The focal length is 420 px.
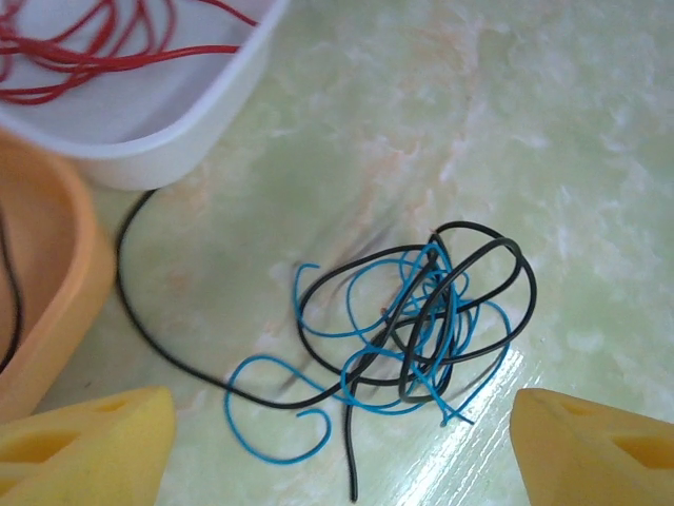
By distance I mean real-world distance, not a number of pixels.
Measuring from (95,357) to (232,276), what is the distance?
0.079 meters

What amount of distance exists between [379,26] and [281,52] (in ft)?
0.241

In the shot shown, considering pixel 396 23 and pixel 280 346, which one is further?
pixel 396 23

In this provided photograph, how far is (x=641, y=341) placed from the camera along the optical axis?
0.262 meters

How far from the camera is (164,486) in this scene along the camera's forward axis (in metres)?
0.199

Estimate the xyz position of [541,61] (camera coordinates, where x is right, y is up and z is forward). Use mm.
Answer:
(152, 142, 305)

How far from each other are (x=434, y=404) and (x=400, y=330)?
45mm

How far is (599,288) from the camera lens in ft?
0.873

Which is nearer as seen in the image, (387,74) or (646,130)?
(387,74)

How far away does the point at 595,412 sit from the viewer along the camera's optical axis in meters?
0.076

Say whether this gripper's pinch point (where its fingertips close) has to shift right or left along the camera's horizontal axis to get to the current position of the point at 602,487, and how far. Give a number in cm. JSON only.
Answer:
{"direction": "right", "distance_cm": 4.0}

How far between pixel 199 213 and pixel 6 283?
0.326 ft

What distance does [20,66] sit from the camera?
22.9 centimetres

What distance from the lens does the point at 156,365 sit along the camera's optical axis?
0.211 meters

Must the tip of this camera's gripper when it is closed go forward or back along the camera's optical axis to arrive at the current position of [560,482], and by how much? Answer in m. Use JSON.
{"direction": "back", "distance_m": 0.021}

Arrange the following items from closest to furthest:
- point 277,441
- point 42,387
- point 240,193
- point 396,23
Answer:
1. point 42,387
2. point 277,441
3. point 240,193
4. point 396,23

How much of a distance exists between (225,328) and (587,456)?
185 millimetres

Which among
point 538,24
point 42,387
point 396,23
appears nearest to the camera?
point 42,387

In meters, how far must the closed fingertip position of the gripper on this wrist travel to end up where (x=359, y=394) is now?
0.139

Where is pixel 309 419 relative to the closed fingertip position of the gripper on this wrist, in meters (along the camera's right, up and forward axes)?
(-0.016, -0.058, 0.122)

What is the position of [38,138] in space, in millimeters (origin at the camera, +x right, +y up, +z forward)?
(-117, 45, 160)

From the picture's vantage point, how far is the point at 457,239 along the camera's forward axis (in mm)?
258

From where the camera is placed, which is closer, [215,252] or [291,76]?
[215,252]

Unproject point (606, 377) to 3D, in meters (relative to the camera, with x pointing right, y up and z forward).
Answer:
(0.165, -0.077, 0.251)

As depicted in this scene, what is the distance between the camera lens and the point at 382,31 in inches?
11.29

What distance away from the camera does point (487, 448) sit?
0.752 ft
